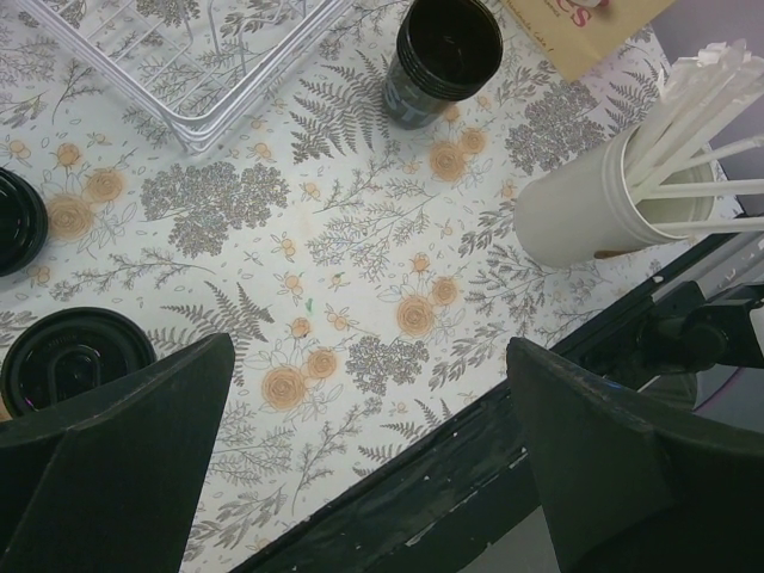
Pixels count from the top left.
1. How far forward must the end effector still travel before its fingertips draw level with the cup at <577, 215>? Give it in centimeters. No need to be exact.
Roughly 25 cm.
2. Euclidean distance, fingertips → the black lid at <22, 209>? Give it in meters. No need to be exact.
I estimate 0.34 m.
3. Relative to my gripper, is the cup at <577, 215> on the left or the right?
Hmm, right.
